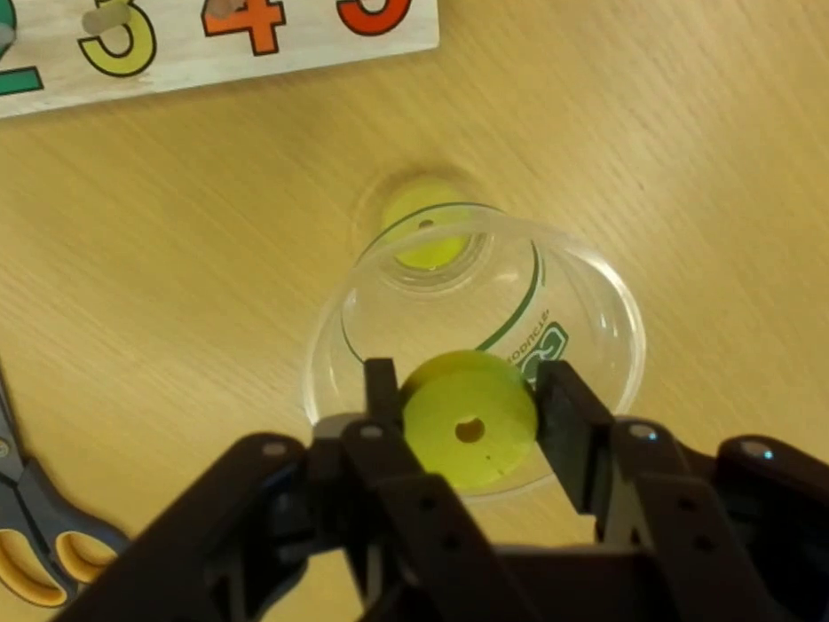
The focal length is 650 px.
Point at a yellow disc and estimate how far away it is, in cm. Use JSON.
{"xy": [468, 412], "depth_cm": 16.1}
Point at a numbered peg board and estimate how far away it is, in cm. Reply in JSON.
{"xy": [298, 30], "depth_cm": 22.8}
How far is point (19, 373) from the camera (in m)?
0.312
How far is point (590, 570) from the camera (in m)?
0.092
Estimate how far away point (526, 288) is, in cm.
28.6
